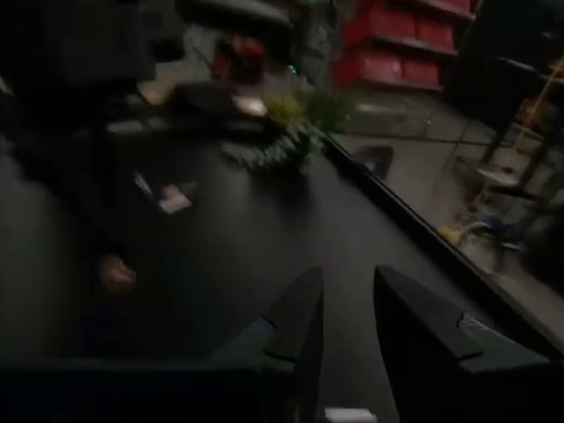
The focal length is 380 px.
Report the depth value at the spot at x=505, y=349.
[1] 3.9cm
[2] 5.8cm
2
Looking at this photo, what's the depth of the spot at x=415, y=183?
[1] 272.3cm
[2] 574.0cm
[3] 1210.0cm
1
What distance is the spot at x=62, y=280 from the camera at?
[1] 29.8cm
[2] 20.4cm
1
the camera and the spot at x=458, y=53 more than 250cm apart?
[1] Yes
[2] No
1
